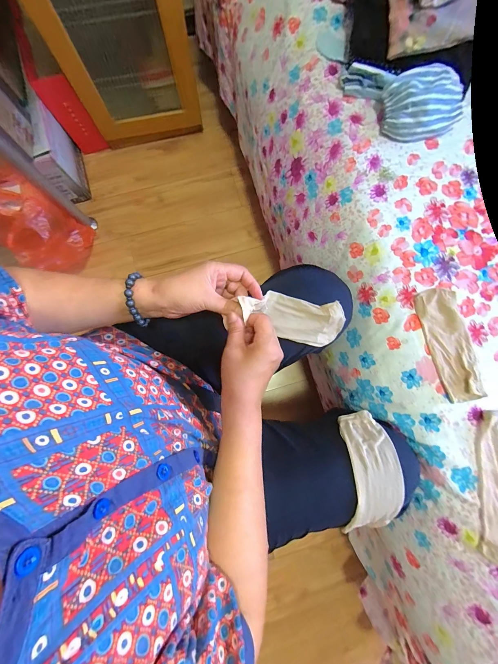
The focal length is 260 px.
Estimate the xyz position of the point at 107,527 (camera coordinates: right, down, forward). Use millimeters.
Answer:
(-104, 143, 190)

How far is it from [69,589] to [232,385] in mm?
191

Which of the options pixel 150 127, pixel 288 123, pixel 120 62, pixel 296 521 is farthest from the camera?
pixel 150 127

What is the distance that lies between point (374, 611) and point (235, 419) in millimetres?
748

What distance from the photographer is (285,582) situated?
818 mm

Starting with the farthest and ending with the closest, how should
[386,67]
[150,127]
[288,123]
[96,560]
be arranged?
1. [150,127]
2. [288,123]
3. [386,67]
4. [96,560]

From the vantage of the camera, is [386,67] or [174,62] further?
[174,62]

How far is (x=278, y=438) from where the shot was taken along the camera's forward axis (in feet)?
1.52

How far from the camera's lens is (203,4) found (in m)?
0.69

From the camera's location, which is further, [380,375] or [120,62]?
[120,62]

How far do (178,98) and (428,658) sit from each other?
1.47 meters

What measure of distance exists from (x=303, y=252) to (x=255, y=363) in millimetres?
354

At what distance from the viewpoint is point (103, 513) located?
7.49 inches

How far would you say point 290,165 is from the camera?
54.4 cm

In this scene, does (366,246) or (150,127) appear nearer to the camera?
(366,246)

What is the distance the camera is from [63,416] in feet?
0.62

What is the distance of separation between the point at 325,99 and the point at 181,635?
2.415 feet

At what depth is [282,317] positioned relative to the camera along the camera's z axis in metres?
0.39

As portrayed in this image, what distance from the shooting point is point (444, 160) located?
0.44 m

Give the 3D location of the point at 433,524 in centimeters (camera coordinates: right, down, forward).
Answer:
(30.0, 31.3, 42.4)

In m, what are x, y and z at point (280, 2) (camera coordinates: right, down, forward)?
(0.060, -0.620, 0.490)

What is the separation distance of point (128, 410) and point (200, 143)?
1.05 metres

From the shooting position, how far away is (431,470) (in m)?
0.42
